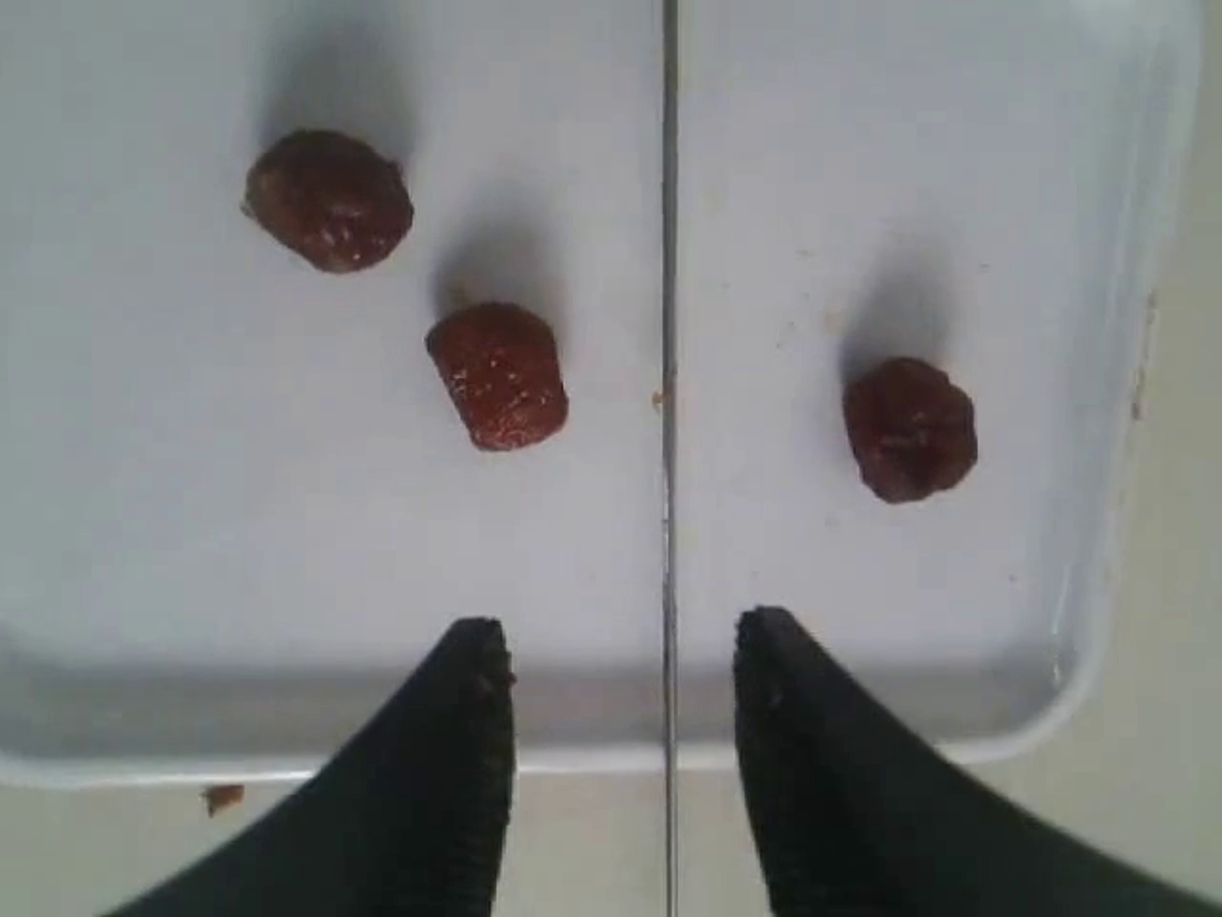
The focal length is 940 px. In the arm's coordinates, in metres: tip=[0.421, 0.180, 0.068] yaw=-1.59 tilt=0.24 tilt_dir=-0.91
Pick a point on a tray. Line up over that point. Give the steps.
Tray: at (927, 180)
Going straight down, the gripper lands at: (534, 500)
Error right in the image ≈ 0.088 m
Error up in the image ≈ 0.069 m
Image right, in the arm's axes = (cos(yaw), sin(yaw)) = (cos(-1.59), sin(-1.59)) = (-0.019, -1.000)
Image up, in the arm's axes = (-sin(yaw), cos(yaw)) = (1.000, -0.019)
Move = error right × image right + error up × image up = 0.088 × (-0.019, -1.000) + 0.069 × (1.000, -0.019) = (0.067, -0.089) m
New position = tip + move = (0.421, 0.180) + (0.067, -0.089) = (0.488, 0.091) m
Distance to move = √(0.067² + (-0.089)²) = 0.111 m
Lined up before moving (within 0.02 m)? 0.111 ≥ 0.02, so no
